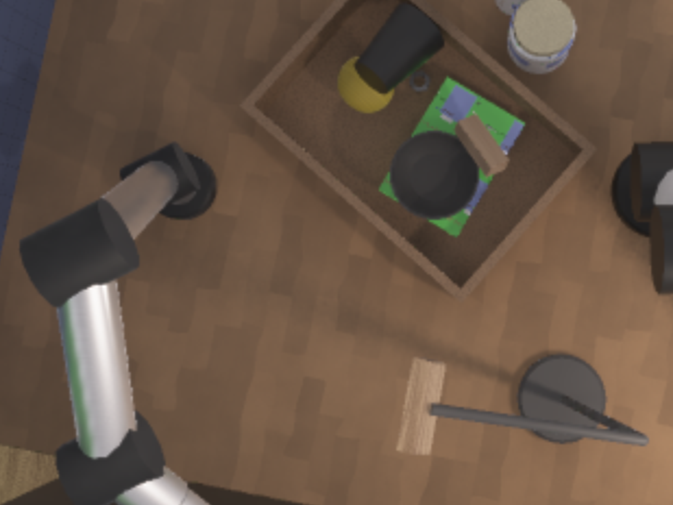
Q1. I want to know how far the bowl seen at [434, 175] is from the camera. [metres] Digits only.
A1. 1.47

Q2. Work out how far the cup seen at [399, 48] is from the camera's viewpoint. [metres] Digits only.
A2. 1.38

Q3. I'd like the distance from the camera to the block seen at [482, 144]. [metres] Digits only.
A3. 1.41

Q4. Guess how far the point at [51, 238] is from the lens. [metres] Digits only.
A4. 0.96

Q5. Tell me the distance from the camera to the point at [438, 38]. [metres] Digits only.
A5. 1.39

